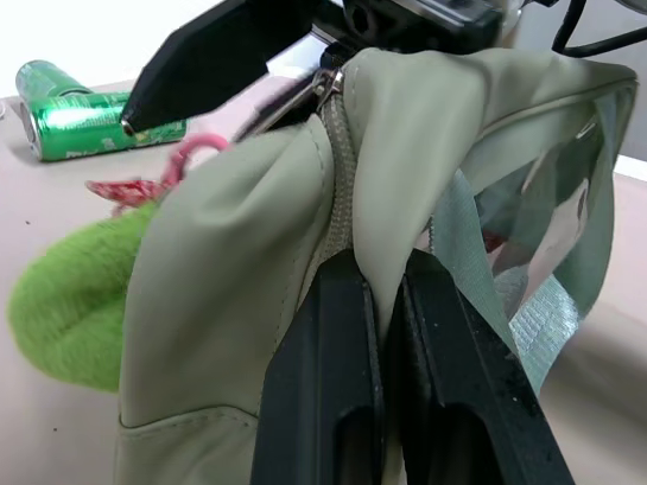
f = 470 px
In terms of distance to the camera, between the green can at (x=87, y=125) and the spot at (x=252, y=323) the larger belongs to the green can at (x=87, y=125).
Relative to the camera, the spot at (x=414, y=196) sits at a depth of 8.4 cm.
Seen from the camera, the spot at (x=154, y=470) lies at a depth of 11.6 cm.
